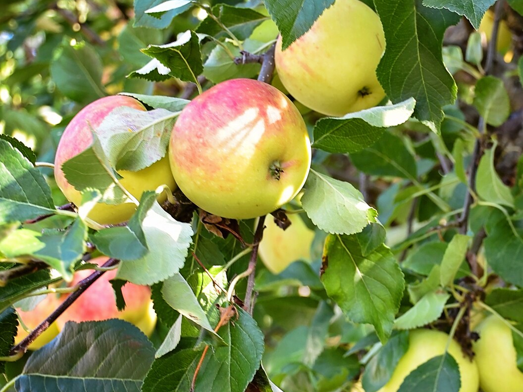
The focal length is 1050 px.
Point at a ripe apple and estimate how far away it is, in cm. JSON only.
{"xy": [239, 150], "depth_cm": 48.2}
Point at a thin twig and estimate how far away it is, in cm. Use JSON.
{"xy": [63, 307], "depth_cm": 49.6}
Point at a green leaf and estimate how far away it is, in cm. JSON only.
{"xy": [412, 29], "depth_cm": 53.0}
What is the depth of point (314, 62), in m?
0.553
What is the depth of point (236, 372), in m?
0.479
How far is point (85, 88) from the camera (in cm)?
80.4
